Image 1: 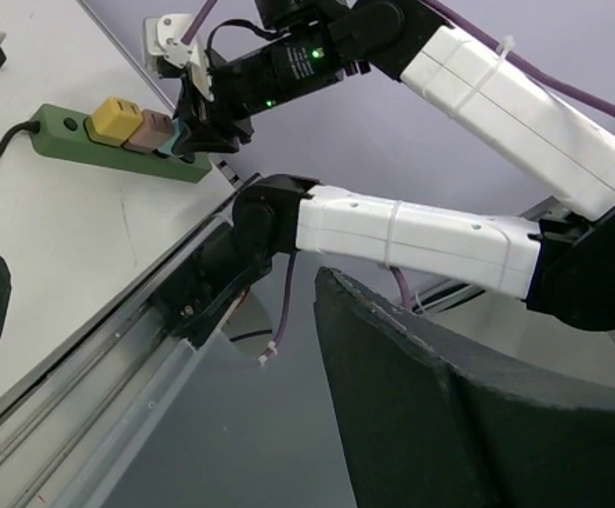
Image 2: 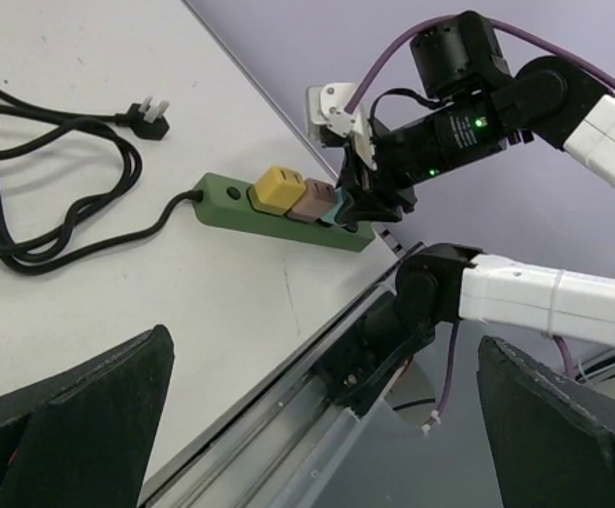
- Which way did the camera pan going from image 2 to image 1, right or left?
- right
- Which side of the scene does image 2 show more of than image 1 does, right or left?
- left
